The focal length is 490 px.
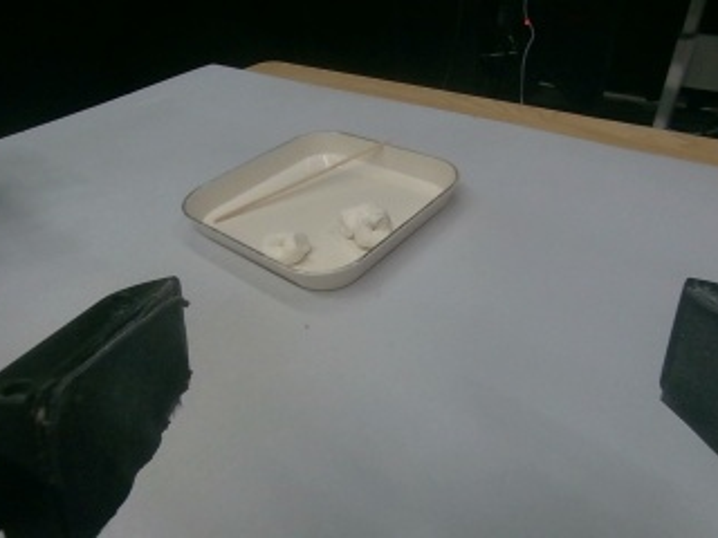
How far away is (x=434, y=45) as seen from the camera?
1564mm

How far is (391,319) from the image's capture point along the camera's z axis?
0.25m

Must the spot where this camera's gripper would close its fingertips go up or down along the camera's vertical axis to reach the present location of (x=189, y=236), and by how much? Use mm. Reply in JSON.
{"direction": "up", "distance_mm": 29}

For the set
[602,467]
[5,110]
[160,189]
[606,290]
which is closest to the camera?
[602,467]

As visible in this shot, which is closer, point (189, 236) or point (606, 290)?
point (606, 290)

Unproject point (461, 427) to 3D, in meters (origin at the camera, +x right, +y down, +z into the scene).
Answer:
(0.042, 0.066, 0.201)

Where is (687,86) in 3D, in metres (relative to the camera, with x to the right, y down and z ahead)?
(1.008, -0.561, 1.452)

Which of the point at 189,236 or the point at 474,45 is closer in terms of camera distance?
the point at 189,236

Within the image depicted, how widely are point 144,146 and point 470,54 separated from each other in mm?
1434

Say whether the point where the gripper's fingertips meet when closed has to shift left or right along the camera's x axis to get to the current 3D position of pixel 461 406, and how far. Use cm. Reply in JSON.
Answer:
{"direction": "right", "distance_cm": 3.2}

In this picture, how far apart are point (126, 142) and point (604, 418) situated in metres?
0.47

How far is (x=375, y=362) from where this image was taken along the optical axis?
0.765 ft

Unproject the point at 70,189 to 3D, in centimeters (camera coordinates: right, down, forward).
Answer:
(-23.6, -6.6, 40.6)

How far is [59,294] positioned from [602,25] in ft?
5.78

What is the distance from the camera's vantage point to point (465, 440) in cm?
19.6

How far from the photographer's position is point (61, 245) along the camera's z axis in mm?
340

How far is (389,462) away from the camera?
7.56 inches

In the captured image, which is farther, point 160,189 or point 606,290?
point 160,189

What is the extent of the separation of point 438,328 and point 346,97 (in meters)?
0.35

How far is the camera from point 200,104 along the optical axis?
1.770 ft

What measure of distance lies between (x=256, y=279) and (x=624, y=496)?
8.28 inches

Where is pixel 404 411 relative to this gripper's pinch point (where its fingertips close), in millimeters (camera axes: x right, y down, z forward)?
(8, 55, 98)

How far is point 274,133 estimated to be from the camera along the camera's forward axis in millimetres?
460

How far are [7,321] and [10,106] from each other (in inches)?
26.23

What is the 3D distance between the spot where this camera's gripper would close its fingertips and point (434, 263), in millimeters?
177

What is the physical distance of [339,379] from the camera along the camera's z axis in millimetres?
227

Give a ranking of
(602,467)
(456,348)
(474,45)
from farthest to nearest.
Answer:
(474,45)
(456,348)
(602,467)
